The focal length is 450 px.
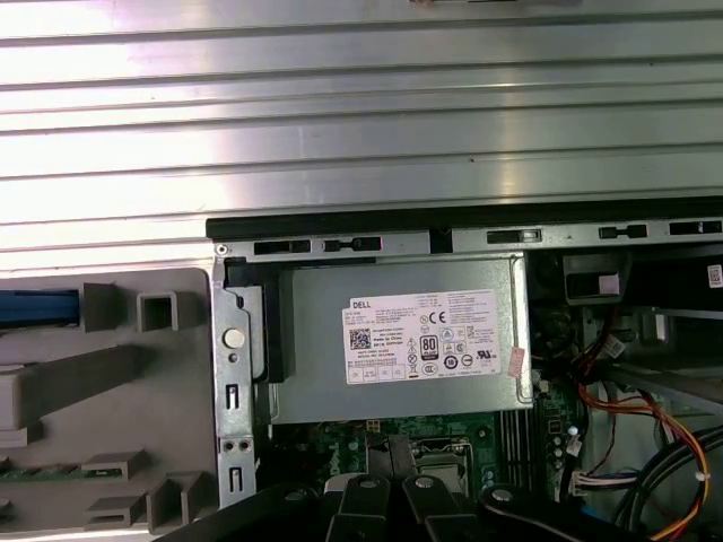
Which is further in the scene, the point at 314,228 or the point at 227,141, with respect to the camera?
the point at 227,141

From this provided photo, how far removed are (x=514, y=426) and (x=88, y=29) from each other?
49.2 centimetres

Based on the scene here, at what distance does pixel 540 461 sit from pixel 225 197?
0.34 meters

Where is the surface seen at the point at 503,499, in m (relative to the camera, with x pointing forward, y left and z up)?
(0.103, -0.033, -0.052)

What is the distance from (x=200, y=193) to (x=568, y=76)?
0.34m

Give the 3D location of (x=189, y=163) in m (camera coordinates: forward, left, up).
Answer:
(0.381, 0.148, 0.097)

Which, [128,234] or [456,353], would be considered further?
[128,234]

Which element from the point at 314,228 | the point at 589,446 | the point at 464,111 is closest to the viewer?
the point at 314,228

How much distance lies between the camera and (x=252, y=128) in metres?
0.38

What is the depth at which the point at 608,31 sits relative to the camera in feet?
1.29

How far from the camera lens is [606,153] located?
0.39 metres

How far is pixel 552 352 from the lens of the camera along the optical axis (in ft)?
1.17

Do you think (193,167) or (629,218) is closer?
(629,218)

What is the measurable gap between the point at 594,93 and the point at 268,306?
35.5cm

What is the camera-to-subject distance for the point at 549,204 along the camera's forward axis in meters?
0.22

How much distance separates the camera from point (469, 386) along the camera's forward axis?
0.22 meters

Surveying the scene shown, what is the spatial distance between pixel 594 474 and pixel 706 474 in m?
0.09

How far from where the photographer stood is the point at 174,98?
38.3cm

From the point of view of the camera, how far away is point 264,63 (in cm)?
38.5

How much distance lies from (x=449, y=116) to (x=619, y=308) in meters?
0.21

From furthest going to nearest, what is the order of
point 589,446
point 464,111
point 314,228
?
point 464,111 > point 589,446 > point 314,228

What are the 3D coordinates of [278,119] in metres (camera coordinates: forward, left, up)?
(0.384, 0.072, 0.136)

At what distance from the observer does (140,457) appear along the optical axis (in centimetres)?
36.0
